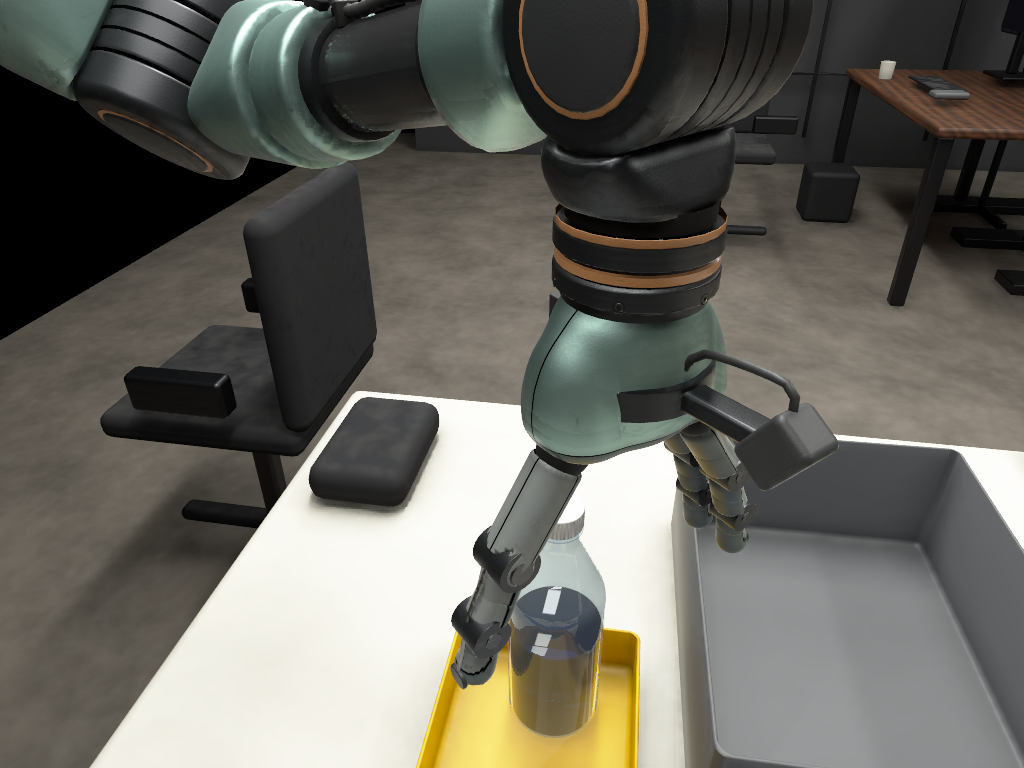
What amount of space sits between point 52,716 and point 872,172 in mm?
5278

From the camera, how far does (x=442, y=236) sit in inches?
151.11

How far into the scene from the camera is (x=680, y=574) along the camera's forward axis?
0.68 m

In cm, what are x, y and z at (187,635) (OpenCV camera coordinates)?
(-31.2, 24.2, 68.2)

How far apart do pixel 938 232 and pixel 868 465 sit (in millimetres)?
3756

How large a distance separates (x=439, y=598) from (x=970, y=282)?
3.40 metres

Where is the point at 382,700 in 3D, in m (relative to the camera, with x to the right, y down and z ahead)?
(-0.113, 0.277, 0.619)

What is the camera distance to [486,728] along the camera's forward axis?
23.34 inches

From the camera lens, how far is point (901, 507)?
0.75 m

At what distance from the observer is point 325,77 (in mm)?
312

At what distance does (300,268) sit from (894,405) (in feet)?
6.62

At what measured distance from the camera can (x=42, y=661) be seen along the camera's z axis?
5.057 ft

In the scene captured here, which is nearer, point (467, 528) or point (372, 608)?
point (372, 608)

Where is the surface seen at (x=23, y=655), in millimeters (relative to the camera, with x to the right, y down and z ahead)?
(-1072, 596, 1555)

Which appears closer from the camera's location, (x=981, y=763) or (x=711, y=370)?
(x=711, y=370)

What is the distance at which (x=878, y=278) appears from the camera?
3.29m

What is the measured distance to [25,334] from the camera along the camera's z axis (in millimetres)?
2882

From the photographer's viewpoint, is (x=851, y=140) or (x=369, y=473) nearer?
(x=369, y=473)

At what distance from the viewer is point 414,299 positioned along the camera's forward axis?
3141mm

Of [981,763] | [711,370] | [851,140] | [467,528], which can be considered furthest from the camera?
[851,140]

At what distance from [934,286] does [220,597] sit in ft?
11.14

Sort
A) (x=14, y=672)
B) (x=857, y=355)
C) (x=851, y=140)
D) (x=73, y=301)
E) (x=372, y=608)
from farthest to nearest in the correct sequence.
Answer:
1. (x=851, y=140)
2. (x=73, y=301)
3. (x=857, y=355)
4. (x=14, y=672)
5. (x=372, y=608)

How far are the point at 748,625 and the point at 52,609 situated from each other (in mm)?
1662
